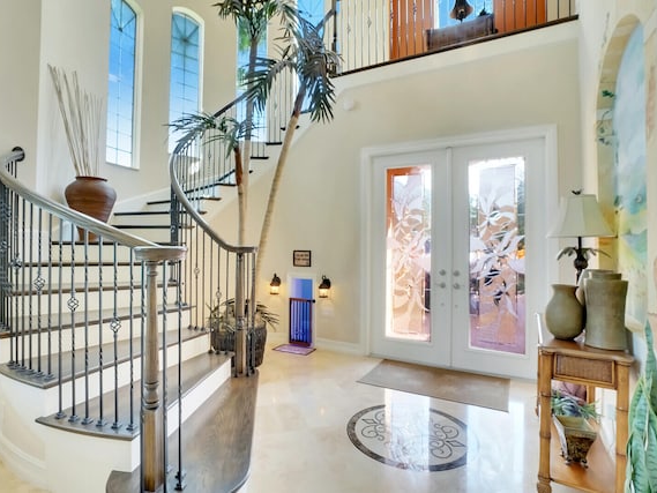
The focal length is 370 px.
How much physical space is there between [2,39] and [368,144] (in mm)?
3340

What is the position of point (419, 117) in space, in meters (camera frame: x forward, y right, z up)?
(3.87, 0.95, 1.35)

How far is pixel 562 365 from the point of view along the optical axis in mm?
1798

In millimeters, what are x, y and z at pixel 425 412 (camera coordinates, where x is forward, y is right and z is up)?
(2798, 727, -1253)

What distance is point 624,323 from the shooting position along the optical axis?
1.77 m

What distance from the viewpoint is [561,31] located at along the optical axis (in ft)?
10.7

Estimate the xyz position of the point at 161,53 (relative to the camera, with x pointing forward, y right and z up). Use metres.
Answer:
(4.99, -2.31, 2.66)

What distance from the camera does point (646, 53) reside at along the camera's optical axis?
1.42 m

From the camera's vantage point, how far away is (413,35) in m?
5.11

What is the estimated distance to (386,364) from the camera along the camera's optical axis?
12.7ft

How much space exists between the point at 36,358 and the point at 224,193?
2.79m

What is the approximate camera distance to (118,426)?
166 centimetres

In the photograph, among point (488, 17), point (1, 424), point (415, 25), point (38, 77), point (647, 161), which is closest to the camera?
point (647, 161)

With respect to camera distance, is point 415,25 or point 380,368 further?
point 415,25

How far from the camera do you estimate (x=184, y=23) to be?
5425 millimetres

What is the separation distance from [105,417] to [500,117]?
12.6ft

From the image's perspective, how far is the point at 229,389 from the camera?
2610 mm

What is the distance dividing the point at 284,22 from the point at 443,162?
6.67 ft

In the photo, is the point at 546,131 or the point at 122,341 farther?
the point at 546,131

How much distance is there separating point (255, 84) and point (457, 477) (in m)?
3.25

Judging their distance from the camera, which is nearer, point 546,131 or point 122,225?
point 546,131

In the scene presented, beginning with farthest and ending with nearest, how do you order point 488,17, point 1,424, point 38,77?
point 488,17 → point 38,77 → point 1,424

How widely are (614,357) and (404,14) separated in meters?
5.11
